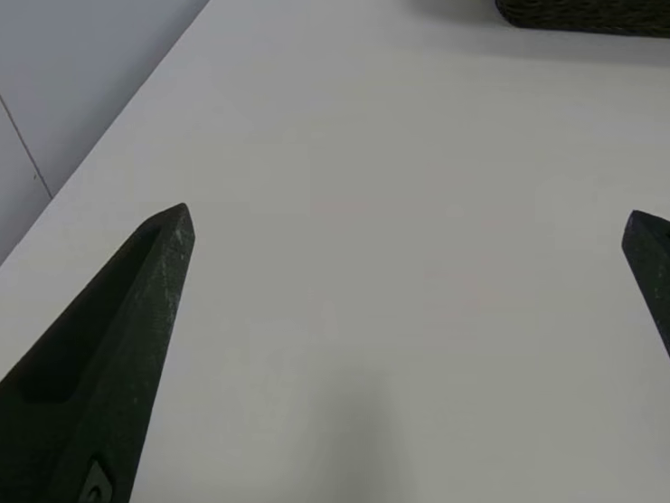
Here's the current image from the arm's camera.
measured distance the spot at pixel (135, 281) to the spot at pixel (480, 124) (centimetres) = 32
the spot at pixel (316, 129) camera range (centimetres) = 38
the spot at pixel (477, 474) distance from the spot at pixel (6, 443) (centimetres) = 18
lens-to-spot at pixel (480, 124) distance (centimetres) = 38
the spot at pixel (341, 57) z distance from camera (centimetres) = 44
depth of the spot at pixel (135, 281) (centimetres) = 10
